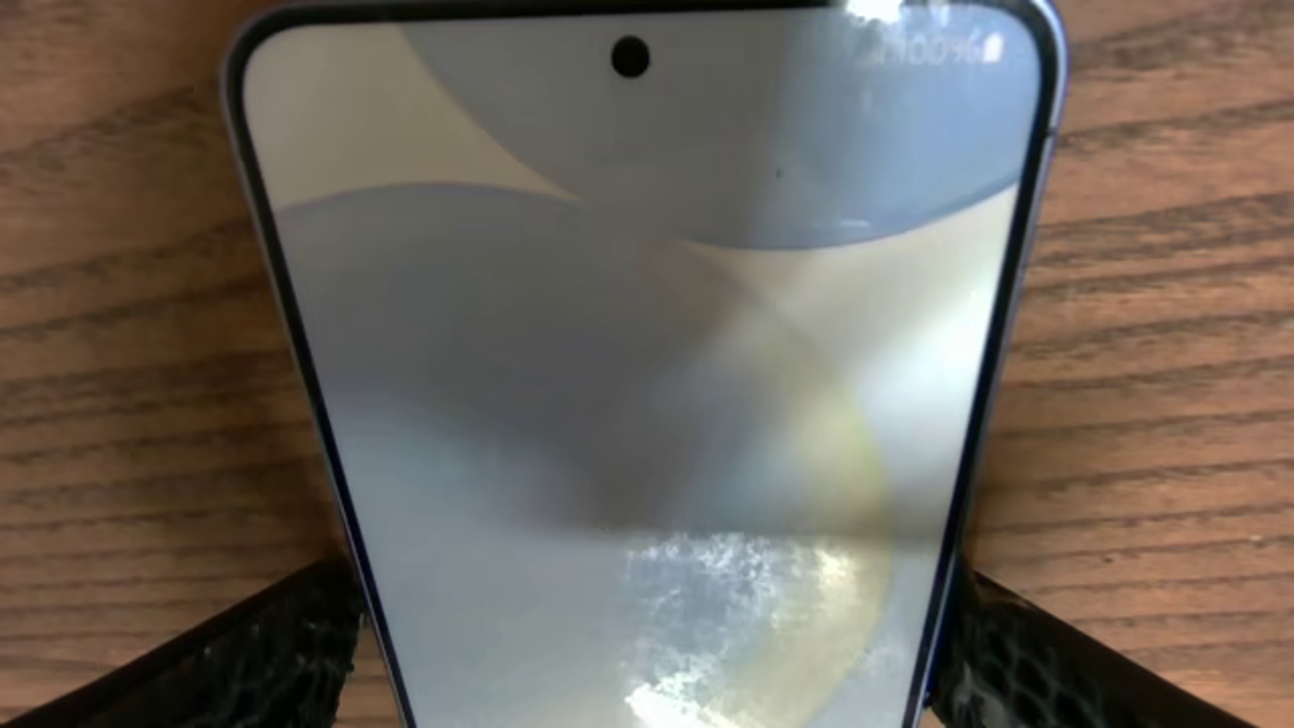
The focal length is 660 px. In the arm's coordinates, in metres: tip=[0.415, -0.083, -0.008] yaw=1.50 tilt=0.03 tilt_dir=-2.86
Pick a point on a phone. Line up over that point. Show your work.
Phone: pixel (643, 219)
Going straight down, the gripper lands at: (641, 597)
Gap right in the image ≈ 0.000 m
Gap up in the image ≈ 0.055 m
Image right, in the arm's axes = (cos(yaw), sin(yaw)) = (cos(1.50), sin(1.50)) = (0.071, 0.997)
Image up, in the arm's axes = (-sin(yaw), cos(yaw)) = (-0.997, 0.071)
Move = gap right × image right + gap up × image up = 0.000 × (0.071, 0.997) + 0.055 × (-0.997, 0.071) = (-0.055, 0.004) m
Goal = tip + move = (0.415, -0.083) + (-0.055, 0.004) = (0.360, -0.079) m
Length of the move = √((-0.055)² + 0.004²) = 0.055 m
Lined up before moving (within 0.02 m)? 0.055 ≥ 0.02, so no
